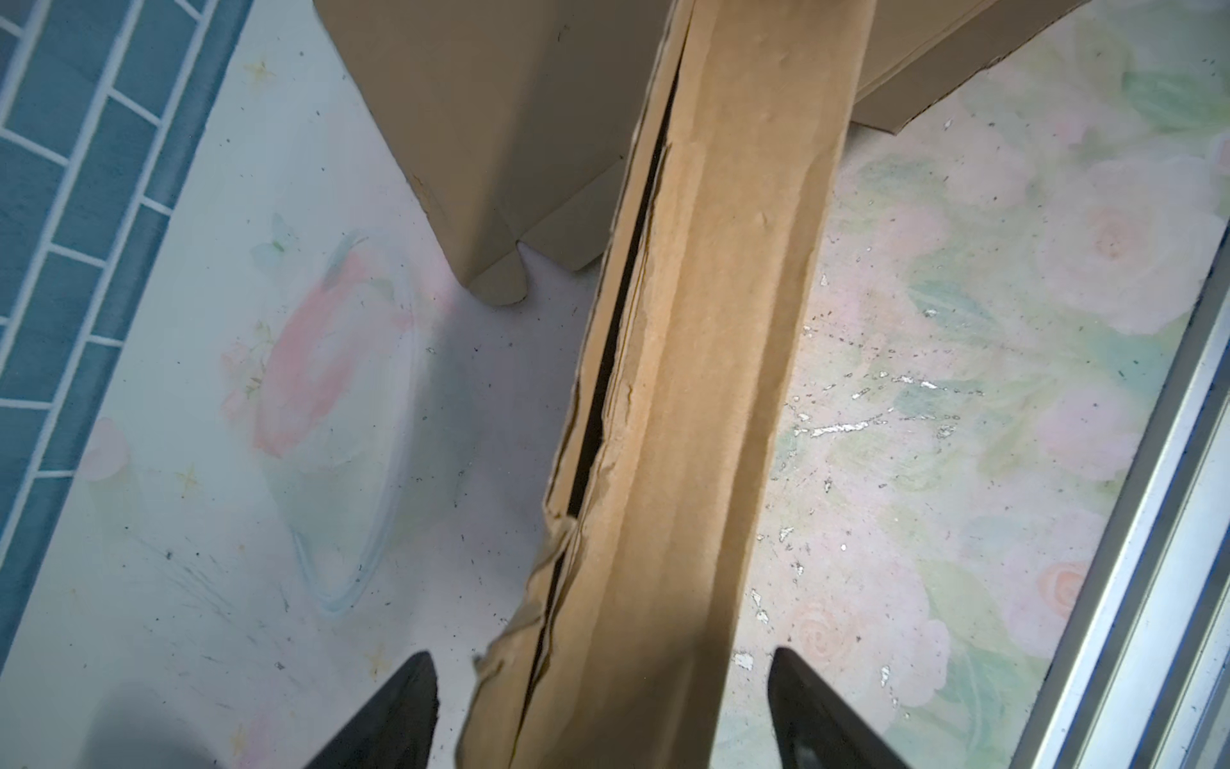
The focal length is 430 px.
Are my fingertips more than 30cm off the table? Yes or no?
no
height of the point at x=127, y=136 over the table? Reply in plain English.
It's 2.4cm up.
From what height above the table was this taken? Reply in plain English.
It's 28.9cm up.
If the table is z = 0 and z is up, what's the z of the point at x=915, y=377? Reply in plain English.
It's 0.0cm up.
